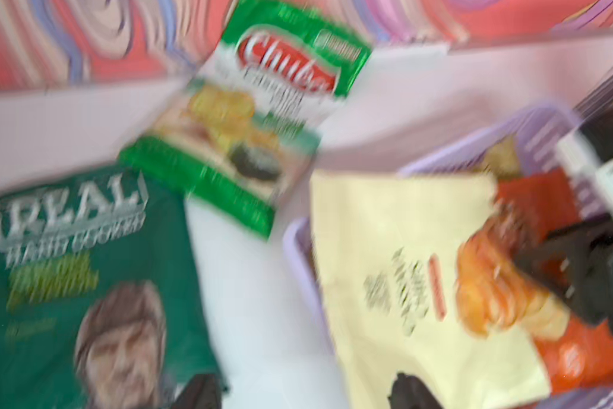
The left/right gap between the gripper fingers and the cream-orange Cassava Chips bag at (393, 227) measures 0.084 meters right.
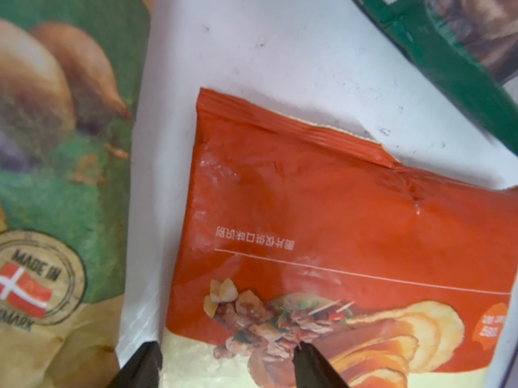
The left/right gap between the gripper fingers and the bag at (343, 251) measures 0.050 meters right.
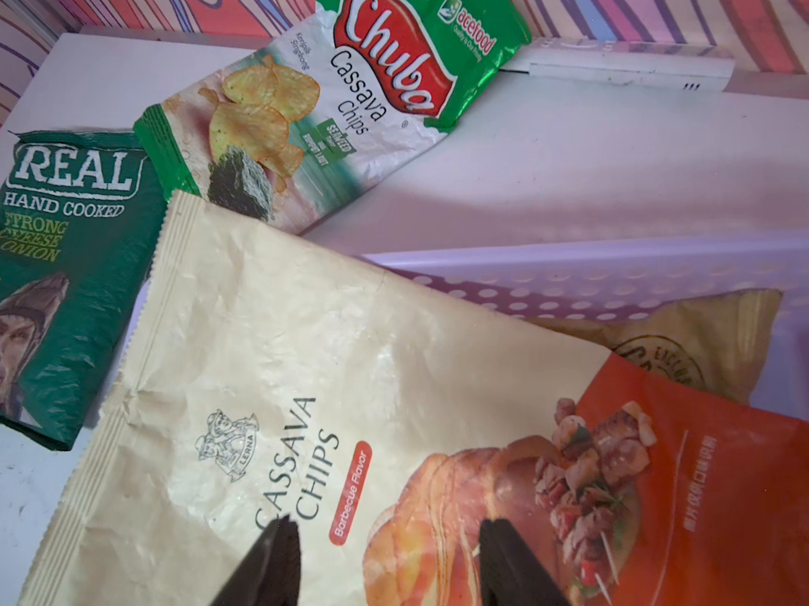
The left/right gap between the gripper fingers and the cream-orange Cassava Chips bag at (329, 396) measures 0.030 meters left.
